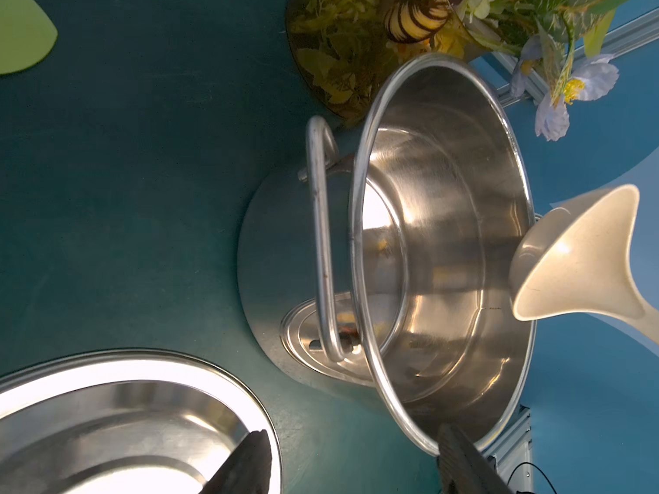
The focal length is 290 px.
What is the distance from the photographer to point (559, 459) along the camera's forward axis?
24.28 inches

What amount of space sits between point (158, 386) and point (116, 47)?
0.773 ft

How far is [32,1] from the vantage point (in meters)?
0.207

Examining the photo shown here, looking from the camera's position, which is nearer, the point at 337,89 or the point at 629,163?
the point at 337,89

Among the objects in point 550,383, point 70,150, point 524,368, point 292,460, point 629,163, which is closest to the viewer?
point 70,150

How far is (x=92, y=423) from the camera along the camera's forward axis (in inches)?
8.08

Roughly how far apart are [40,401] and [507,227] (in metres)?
0.391

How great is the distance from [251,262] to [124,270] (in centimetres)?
8.7

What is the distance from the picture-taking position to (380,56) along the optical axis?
28.4 centimetres

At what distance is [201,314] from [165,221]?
75 millimetres

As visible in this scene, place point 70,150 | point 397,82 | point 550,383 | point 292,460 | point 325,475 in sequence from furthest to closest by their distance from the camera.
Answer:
point 550,383
point 325,475
point 292,460
point 70,150
point 397,82

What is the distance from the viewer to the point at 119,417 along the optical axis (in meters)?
0.214

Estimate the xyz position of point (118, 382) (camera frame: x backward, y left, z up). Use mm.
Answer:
(-216, 145, -88)

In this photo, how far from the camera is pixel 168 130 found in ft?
0.817

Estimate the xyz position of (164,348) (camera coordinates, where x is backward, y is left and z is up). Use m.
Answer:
(-0.239, 0.126, -0.074)

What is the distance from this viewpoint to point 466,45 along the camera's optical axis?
258mm

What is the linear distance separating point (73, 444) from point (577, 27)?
1.445 ft

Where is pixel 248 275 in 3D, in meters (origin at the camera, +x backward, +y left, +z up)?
(-0.248, 0.065, -0.023)

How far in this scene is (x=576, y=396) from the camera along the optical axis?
590 mm

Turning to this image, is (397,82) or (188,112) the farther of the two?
(188,112)

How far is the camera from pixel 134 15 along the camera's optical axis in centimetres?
24.0

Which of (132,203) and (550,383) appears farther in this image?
(550,383)

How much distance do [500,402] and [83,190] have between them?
13.94 inches
